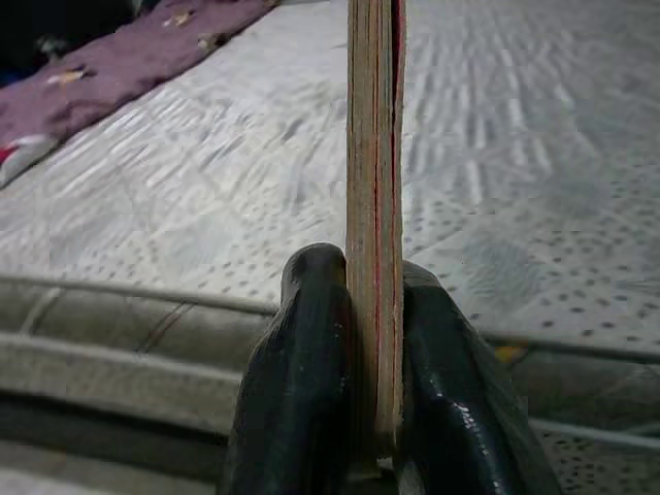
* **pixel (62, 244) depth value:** 0.50 m.
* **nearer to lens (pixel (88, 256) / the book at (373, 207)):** The book at (373, 207).
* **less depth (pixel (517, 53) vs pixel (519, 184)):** Pixel (519, 184).
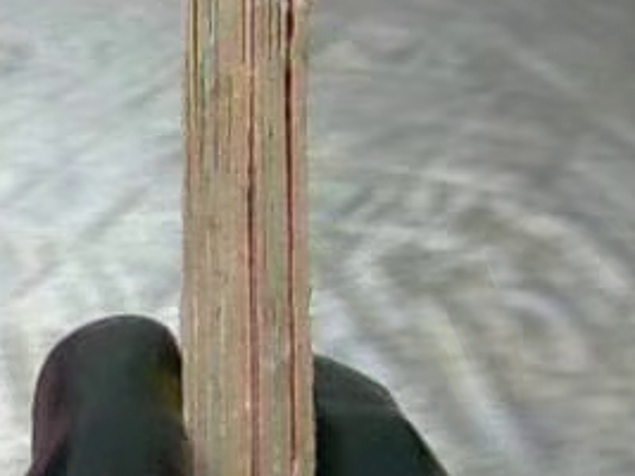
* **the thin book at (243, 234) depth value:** 0.07 m.
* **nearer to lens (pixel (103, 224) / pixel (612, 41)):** Pixel (103, 224).
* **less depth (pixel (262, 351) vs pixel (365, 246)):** Pixel (262, 351).
